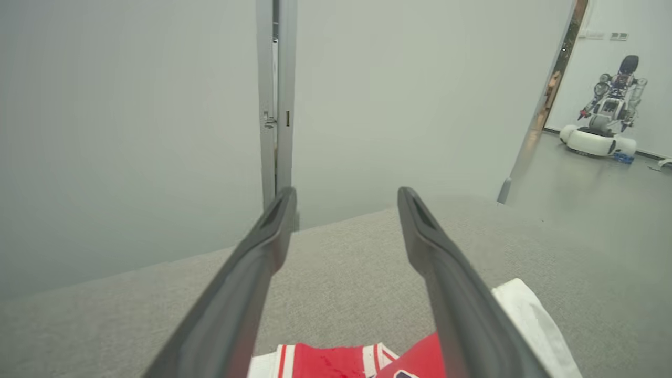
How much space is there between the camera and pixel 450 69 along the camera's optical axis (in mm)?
746

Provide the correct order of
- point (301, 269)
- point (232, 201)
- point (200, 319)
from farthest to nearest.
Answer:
1. point (232, 201)
2. point (301, 269)
3. point (200, 319)

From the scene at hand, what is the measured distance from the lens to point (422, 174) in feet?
2.905

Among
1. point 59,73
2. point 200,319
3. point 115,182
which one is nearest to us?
point 200,319

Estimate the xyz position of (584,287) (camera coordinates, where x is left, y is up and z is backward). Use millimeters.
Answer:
(-347, -149, -338)

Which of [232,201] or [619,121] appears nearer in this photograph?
[232,201]

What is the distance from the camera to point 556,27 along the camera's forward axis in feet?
2.856

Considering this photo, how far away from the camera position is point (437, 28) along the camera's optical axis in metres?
0.670

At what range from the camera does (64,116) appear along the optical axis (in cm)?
40.4

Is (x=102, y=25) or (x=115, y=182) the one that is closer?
(x=102, y=25)

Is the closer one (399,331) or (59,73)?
(399,331)

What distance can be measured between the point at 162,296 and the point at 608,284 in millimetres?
592

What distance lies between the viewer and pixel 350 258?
351 mm

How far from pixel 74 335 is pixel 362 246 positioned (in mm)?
327

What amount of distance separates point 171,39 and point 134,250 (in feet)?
1.453

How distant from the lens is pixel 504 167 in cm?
107.9

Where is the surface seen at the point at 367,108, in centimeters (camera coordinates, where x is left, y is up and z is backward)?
(-8.5, 19.4, -68.0)

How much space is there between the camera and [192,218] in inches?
22.95

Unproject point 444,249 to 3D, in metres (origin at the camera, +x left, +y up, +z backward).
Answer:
(-0.032, -0.020, -0.075)

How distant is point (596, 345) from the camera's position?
258 mm

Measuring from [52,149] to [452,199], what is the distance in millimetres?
772

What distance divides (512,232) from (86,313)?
610 millimetres

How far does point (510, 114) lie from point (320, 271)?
0.994 meters
